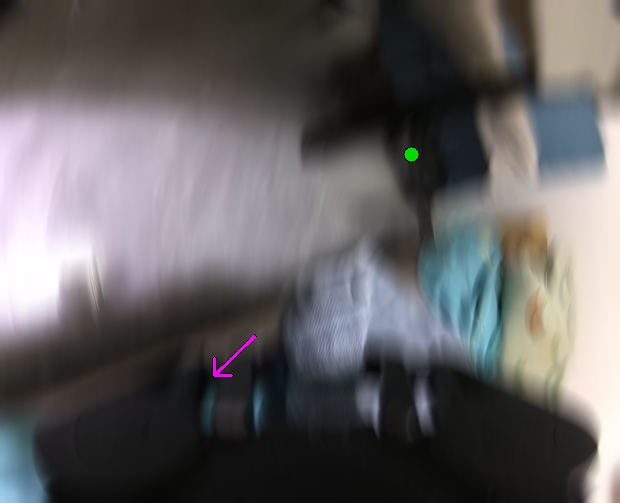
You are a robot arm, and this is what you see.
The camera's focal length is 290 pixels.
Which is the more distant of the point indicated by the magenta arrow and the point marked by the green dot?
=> The point marked by the green dot is deeper.
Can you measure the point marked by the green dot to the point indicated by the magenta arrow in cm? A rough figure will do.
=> I get 57 centimeters.
